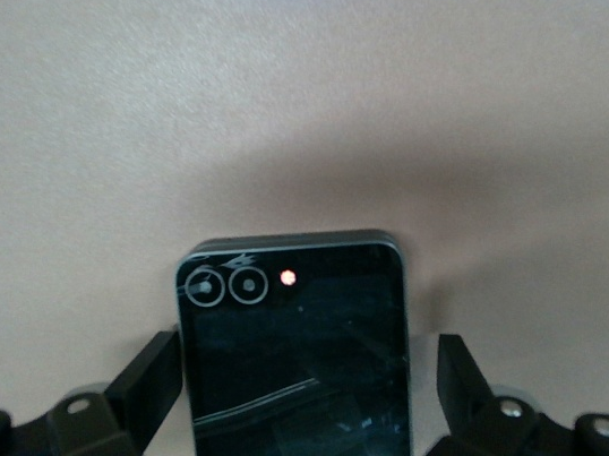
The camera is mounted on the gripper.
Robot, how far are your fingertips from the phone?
2.8 centimetres
